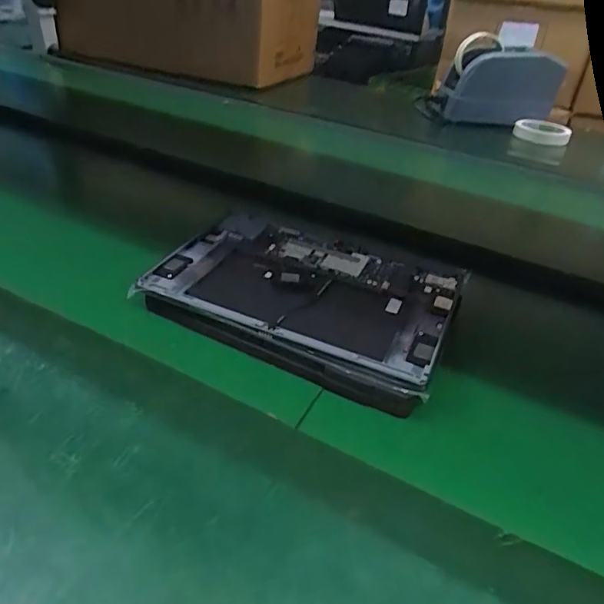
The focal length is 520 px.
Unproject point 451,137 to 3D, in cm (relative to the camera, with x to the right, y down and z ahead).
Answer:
(28.9, -31.8, 100.2)

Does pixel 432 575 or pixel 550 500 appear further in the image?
pixel 550 500

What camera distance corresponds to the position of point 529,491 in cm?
33.0

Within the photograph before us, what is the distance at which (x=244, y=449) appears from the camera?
0.34 metres

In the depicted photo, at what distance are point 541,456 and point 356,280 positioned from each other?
21.1cm

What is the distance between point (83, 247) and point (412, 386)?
395mm

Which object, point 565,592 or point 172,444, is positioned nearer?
point 565,592

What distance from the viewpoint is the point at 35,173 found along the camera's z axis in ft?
2.77

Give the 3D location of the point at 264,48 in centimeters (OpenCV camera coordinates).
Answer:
(-7.9, -53.9, 110.4)

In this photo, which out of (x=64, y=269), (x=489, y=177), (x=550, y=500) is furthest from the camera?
(x=489, y=177)

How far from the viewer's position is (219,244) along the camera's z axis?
51.5 centimetres

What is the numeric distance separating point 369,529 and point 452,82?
3.128 feet

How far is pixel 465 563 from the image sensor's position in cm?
28.3

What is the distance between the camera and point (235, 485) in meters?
0.32

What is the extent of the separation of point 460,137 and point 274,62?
1.404ft

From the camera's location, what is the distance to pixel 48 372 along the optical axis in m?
0.39

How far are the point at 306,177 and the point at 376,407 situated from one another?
0.58 m

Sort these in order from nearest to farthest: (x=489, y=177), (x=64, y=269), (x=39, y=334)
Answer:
(x=39, y=334) → (x=64, y=269) → (x=489, y=177)

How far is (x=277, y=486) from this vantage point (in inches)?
12.42

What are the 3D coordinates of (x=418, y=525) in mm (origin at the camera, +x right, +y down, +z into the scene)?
(67, 128, 298)

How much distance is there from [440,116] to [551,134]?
0.20 meters

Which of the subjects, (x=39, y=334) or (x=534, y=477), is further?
(x=39, y=334)

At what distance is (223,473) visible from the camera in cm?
32.1
